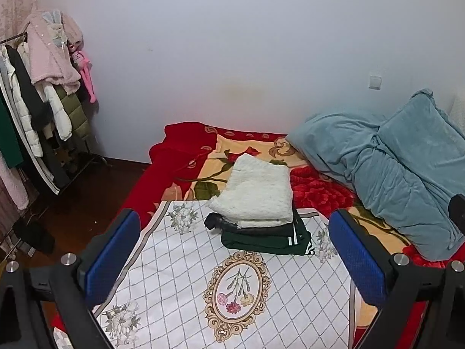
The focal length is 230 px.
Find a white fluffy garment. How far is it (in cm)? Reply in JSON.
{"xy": [257, 195], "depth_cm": 76.3}
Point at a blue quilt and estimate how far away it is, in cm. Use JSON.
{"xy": [405, 164], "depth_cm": 79.6}
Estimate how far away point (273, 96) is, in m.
1.33
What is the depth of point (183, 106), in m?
1.47
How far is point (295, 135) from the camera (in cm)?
115.8
